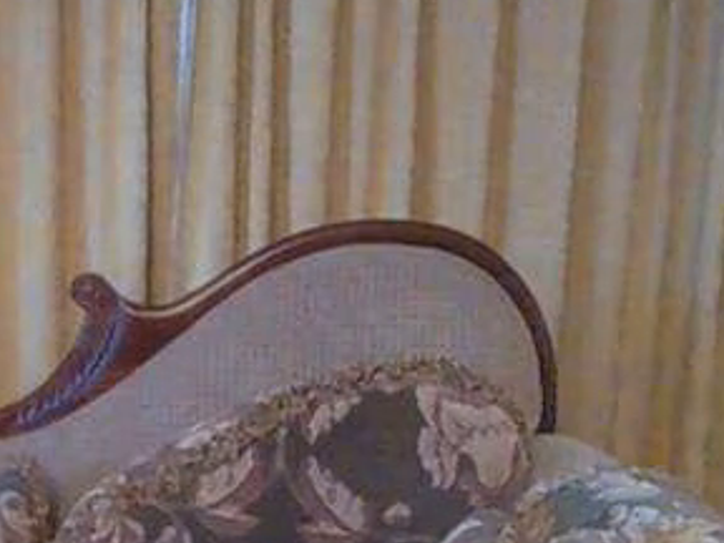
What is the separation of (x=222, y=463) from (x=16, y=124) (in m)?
1.063

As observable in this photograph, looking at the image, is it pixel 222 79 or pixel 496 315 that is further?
pixel 222 79

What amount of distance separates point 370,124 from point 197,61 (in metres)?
0.411

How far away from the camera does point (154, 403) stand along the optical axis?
5.339ft

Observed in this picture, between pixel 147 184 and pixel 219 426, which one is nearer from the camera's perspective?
pixel 219 426

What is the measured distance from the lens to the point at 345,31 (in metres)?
2.249

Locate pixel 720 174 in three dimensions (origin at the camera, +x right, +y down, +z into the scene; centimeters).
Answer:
(76.7, -20.5, 234.2)

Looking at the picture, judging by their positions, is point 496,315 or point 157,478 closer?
point 157,478

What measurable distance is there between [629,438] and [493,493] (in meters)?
1.058

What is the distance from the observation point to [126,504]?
1.397 meters

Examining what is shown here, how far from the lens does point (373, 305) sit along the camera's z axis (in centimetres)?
167.3

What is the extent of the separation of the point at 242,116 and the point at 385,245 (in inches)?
24.70

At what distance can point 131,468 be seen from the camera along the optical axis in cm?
146.3

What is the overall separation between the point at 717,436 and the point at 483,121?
89.0cm

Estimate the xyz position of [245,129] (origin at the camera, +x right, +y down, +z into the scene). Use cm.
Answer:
(-26.2, -31.2, 219.4)

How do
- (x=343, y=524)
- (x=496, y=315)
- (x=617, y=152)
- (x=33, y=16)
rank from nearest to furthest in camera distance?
(x=343, y=524), (x=496, y=315), (x=33, y=16), (x=617, y=152)

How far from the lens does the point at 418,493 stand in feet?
4.692

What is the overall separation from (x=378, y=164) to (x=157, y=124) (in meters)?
0.502

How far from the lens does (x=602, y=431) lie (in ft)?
7.860

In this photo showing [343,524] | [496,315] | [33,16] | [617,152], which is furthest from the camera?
[617,152]

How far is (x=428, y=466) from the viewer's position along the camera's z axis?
4.727 feet

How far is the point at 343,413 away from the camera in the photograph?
4.763 feet

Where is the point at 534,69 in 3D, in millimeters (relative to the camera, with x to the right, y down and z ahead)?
(366, -442, 2312)
